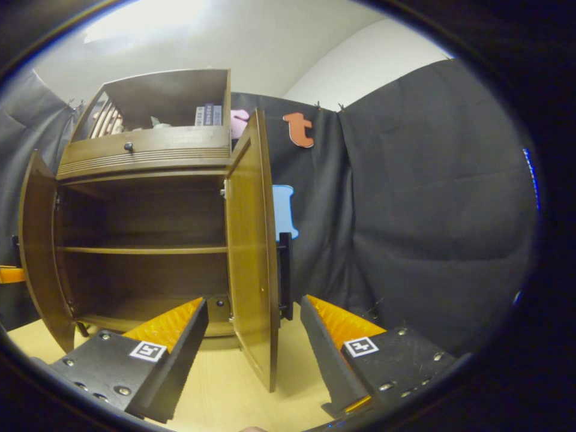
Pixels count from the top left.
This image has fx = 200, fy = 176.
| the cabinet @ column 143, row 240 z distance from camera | 64 centimeters |
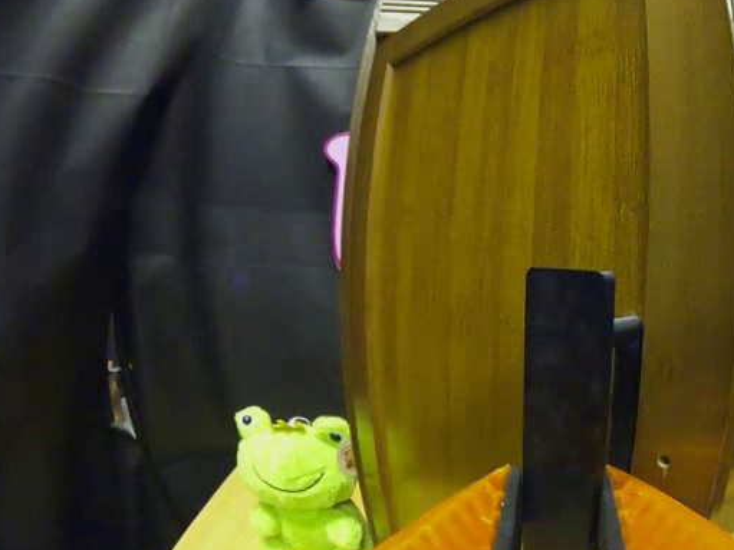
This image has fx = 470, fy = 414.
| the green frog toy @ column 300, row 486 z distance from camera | 39 centimeters |
